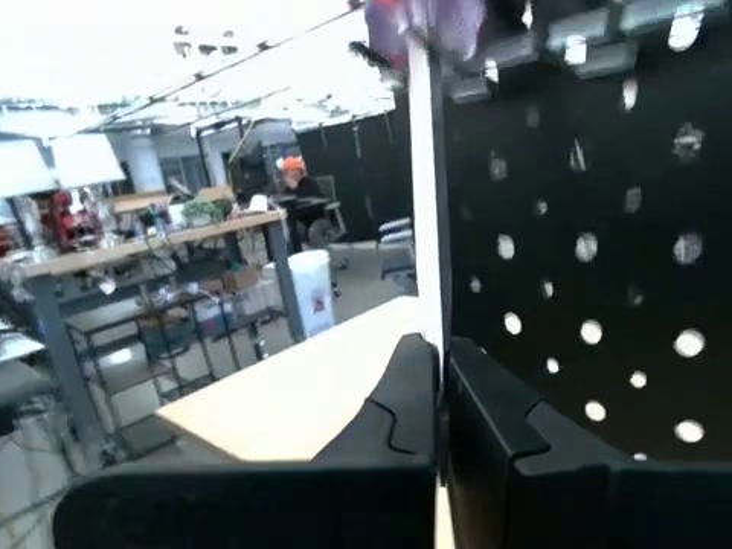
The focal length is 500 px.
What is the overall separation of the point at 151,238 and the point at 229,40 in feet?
8.76

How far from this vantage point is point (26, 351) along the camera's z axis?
75.0 centimetres

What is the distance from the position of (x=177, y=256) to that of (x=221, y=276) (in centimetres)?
29.2

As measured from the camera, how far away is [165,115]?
4.38 m

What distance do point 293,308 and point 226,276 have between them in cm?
44.5

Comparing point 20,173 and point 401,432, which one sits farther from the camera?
point 20,173

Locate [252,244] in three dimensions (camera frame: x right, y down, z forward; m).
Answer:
(-0.707, -0.186, 3.149)

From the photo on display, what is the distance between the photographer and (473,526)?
0.08 m

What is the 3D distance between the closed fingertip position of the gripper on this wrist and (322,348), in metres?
1.04

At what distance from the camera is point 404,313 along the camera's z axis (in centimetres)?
125.6

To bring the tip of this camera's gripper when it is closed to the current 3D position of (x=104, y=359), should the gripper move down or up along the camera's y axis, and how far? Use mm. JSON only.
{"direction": "down", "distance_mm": 377}

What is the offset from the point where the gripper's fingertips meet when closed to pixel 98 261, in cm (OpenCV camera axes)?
(-116.9, -7.4, 208.4)

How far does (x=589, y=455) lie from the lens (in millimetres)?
57

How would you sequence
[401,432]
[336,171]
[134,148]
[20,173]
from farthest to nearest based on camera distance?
1. [336,171]
2. [134,148]
3. [20,173]
4. [401,432]

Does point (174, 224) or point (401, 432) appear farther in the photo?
point (174, 224)

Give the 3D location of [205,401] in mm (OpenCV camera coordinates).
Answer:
(-307, 245, 963)

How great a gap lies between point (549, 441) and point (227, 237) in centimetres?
308.9

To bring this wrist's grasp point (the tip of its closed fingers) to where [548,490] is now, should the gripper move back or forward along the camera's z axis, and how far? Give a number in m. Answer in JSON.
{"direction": "back", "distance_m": 0.058}

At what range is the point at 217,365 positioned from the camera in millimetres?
2906

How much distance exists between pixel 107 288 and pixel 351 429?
2497 mm

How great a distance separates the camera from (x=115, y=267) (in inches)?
93.06

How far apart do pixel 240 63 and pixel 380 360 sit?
4.20m

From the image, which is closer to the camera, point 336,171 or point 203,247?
point 203,247

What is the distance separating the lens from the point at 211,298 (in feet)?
8.90

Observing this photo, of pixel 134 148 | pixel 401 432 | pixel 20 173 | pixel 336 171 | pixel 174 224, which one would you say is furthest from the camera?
pixel 336 171

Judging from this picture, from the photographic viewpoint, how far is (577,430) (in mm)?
63

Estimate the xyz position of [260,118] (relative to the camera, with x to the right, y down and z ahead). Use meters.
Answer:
(-0.997, -1.481, 4.747)
